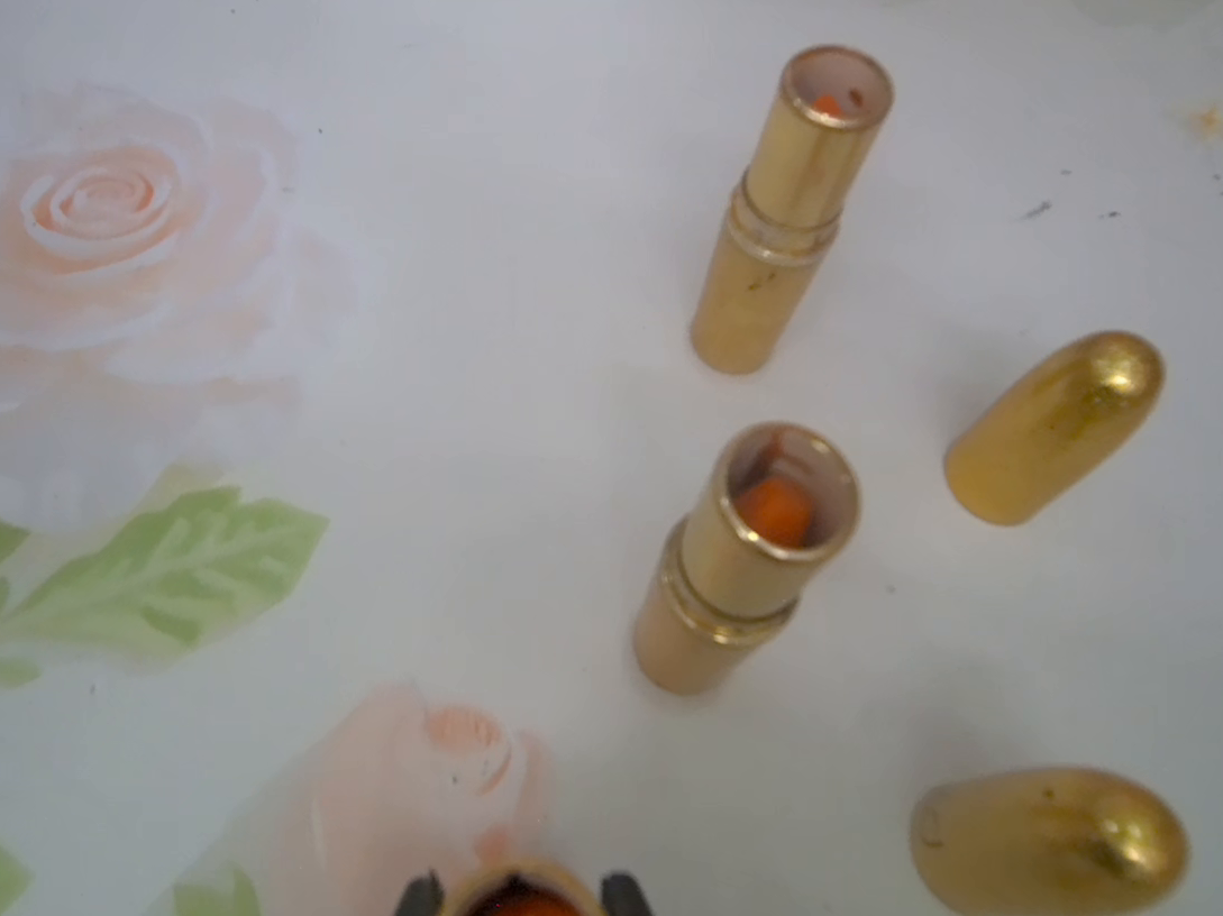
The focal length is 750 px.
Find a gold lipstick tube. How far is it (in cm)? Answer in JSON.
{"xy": [833, 84], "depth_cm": 11.4}
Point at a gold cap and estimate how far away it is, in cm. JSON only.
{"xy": [1080, 402], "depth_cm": 12.3}
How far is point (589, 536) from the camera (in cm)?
14.6
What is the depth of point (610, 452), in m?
0.153
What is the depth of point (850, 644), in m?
0.137
